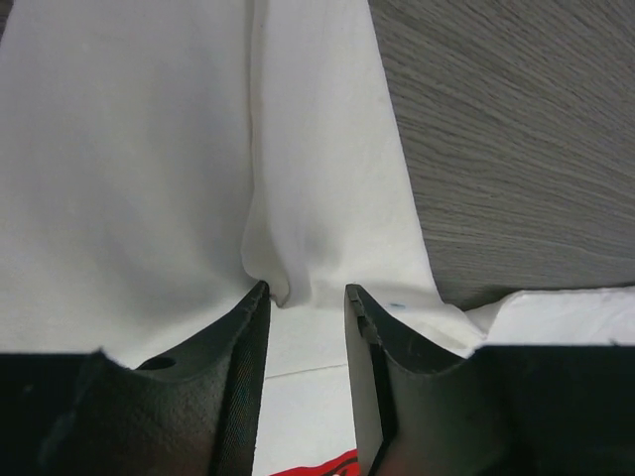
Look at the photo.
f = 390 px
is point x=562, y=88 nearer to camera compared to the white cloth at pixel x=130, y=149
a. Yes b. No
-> b
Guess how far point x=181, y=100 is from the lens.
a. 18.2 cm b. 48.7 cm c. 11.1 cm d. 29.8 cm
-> c
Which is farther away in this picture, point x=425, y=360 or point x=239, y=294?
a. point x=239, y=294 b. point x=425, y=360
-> a
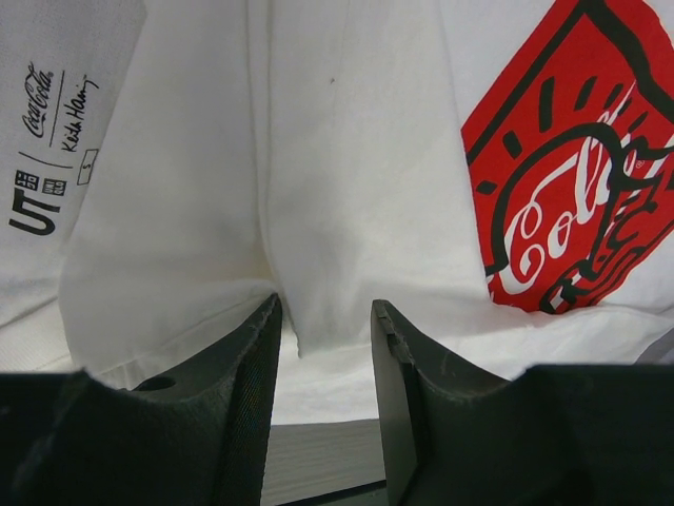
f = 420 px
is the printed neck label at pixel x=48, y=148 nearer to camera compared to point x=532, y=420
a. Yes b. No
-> b
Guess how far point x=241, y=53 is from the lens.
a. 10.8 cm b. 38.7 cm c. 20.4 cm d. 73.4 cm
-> a
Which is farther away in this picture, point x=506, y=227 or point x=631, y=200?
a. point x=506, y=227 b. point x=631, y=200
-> b
